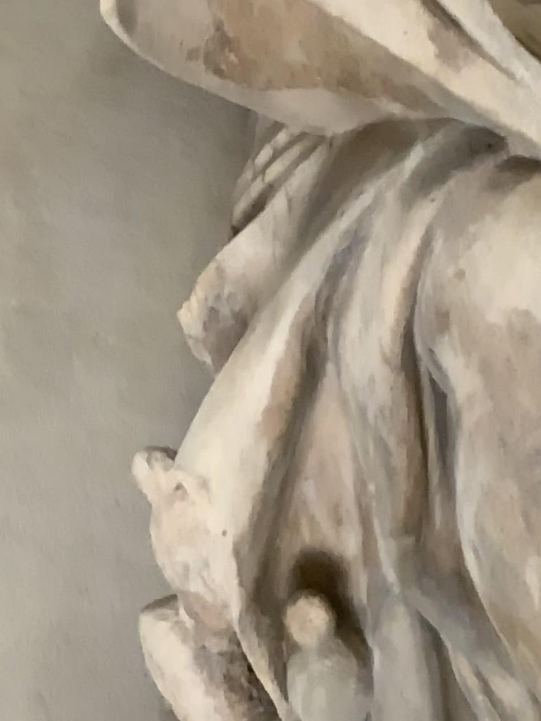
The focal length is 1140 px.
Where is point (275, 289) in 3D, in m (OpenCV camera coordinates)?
(0.01, -0.09, 1.51)

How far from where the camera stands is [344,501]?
1.46 metres

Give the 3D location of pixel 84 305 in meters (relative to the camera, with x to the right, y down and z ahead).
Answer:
(-0.36, -0.11, 2.22)

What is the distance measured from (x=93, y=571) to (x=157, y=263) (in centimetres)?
66

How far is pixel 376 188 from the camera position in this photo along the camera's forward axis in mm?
1329

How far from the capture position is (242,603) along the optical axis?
137 cm

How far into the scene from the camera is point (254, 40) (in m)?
1.40

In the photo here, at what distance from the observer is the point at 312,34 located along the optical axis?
1370 mm

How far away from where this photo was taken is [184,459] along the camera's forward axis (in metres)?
1.38

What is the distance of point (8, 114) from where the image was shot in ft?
7.45

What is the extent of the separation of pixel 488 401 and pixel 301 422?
0.33m

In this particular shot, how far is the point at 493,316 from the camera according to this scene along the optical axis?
1133 millimetres

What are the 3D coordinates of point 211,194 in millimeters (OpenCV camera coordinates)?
(-130, -366, 2495)

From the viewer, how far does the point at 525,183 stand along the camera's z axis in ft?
3.89
